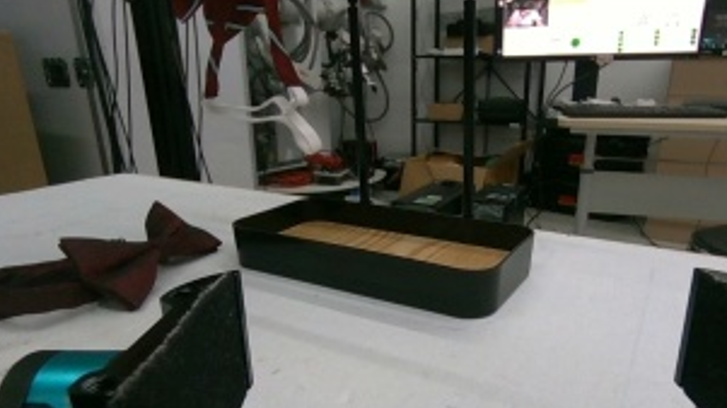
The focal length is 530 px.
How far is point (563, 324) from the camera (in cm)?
29.1
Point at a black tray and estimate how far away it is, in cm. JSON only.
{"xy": [462, 290], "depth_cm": 29.3}
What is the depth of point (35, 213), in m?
0.513
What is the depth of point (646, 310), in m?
0.308
